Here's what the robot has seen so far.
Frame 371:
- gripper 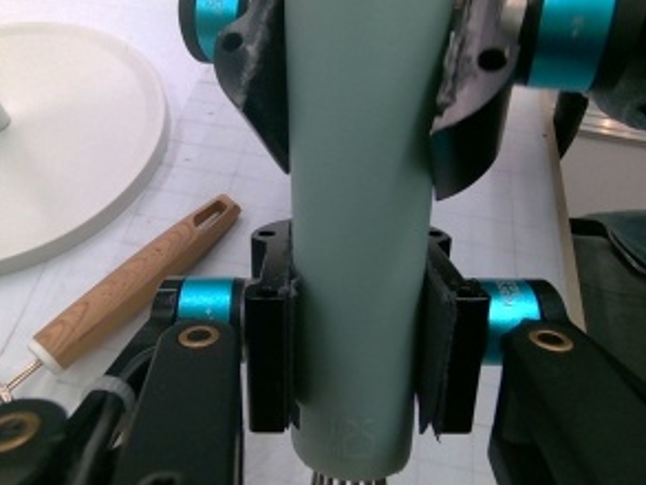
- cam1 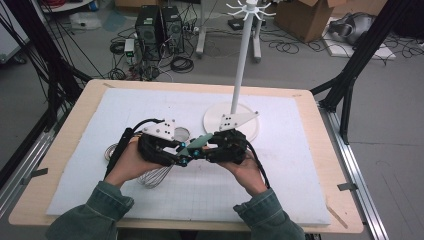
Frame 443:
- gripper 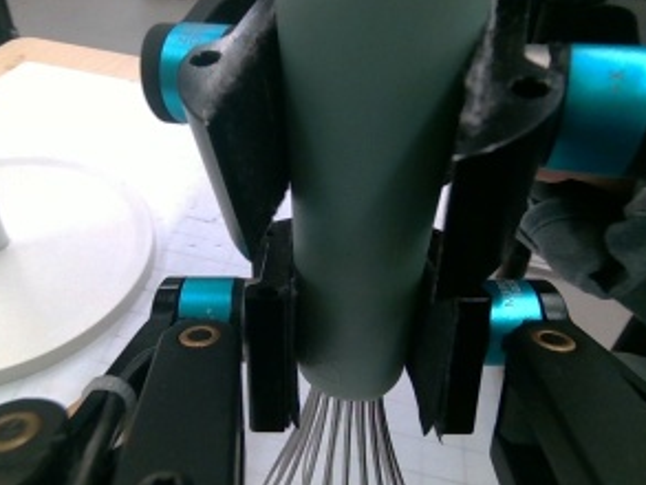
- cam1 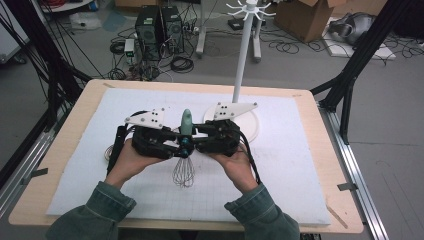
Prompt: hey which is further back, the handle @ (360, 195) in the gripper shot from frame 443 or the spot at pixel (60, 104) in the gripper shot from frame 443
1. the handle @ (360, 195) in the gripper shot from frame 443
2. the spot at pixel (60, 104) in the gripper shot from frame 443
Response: 2

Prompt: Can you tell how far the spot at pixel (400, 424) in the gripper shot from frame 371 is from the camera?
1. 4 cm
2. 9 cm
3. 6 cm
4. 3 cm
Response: 2

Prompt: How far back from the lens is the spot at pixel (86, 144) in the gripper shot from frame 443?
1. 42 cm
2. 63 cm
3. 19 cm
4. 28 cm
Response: 1

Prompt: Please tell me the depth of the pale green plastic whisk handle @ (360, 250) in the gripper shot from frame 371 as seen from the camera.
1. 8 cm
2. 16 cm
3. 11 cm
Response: 1

